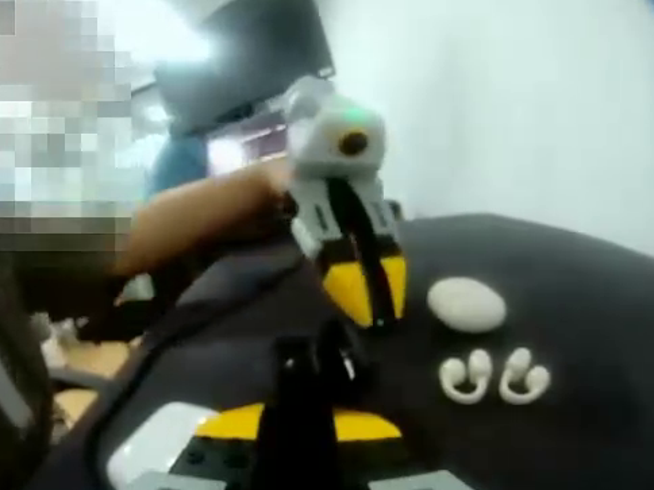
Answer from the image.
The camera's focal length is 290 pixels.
Input: Estimate how far the surface at <354, 92> lies from the surface at <215, 339> in the physical scene. Use mm.
Output: As the crow flies, the surface at <215, 339> to the surface at <354, 92> is 1631 millimeters.
Input: What's the depth of the surface at <354, 92> in this frame? Use mm.
Output: From the look of it, the surface at <354, 92> is 1497 millimeters from the camera.
Input: Which object, the surface at <539, 212> or the surface at <215, 339>, has more distance to the camera?
Output: Of the surface at <539, 212> and the surface at <215, 339>, the camera is farther from the surface at <539, 212>.
Input: Let me check the distance from the surface at <99, 139> to the surface at <64, 379>. Use mm.
Output: Taking depth into account, the surface at <99, 139> and the surface at <64, 379> are 2277 millimeters apart.
